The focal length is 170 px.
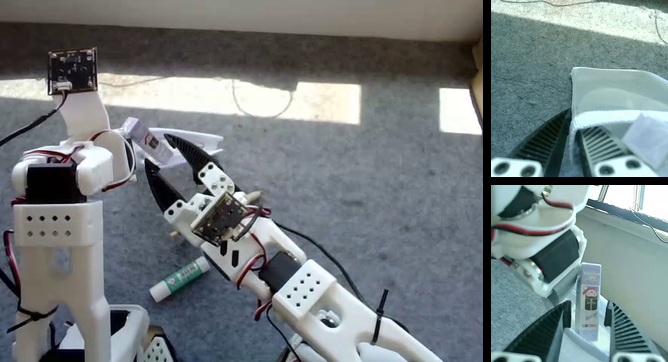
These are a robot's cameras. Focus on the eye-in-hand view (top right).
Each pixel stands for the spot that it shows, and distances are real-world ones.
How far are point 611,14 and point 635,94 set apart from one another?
6.14 inches

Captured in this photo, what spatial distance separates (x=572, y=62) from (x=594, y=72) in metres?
0.044

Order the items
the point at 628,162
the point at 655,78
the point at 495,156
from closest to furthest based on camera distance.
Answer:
the point at 628,162
the point at 495,156
the point at 655,78

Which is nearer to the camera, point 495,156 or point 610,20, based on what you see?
point 495,156

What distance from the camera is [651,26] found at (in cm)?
31.4

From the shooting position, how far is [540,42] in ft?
0.946

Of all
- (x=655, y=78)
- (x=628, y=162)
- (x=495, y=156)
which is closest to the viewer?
(x=628, y=162)

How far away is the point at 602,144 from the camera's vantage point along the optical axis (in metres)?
0.094

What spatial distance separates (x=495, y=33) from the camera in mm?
284

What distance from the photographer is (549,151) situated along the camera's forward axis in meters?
0.090

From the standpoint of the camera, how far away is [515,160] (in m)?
0.077

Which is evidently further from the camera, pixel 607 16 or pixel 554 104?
pixel 607 16

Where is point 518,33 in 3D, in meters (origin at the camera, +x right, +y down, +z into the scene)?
(-0.105, -0.095, 0.288)

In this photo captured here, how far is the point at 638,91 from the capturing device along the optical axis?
273mm

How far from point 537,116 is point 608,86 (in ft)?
0.410

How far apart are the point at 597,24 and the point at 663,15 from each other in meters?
0.129

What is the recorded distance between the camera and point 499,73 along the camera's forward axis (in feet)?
0.893

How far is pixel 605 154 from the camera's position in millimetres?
87

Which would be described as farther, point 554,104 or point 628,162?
point 554,104

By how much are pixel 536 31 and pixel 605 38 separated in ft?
0.402

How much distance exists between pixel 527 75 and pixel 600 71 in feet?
0.398

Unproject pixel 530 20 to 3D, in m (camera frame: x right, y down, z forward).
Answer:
(-0.087, -0.119, 0.294)

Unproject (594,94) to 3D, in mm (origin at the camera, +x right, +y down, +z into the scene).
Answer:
(24, 10, 263)
